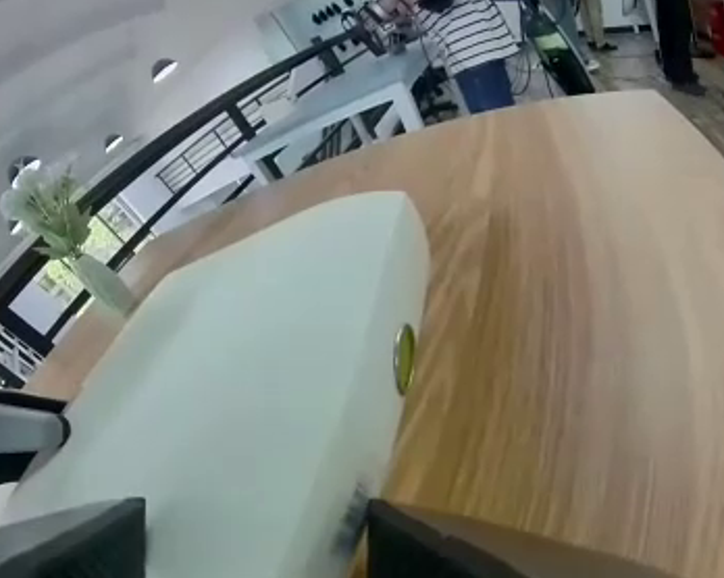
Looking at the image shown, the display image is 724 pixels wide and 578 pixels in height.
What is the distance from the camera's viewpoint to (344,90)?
127.5 cm

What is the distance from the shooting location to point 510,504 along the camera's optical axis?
0.332ft

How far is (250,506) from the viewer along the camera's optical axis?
0.064 metres

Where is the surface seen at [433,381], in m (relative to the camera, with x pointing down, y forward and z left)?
(0.043, 0.153, -0.036)

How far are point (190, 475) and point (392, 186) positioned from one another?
323 mm

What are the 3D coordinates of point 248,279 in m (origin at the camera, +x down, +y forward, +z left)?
(-0.005, 0.134, 0.049)

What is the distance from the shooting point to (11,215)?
0.270 meters

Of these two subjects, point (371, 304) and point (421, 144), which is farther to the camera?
point (421, 144)

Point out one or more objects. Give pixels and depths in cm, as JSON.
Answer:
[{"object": "slab", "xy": [236, 389], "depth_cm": 9.3}]

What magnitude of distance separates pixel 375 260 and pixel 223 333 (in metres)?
0.064

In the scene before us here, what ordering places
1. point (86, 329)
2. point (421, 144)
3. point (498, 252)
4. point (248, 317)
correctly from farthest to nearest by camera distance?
point (86, 329) → point (421, 144) → point (498, 252) → point (248, 317)

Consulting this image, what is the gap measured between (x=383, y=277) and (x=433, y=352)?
7.1 cm

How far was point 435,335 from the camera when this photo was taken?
174 mm

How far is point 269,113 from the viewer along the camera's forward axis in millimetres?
1364

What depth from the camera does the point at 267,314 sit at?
114 mm

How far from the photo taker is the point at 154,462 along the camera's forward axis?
7.9 centimetres

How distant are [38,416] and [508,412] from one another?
0.903 feet

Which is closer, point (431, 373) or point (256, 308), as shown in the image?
point (256, 308)
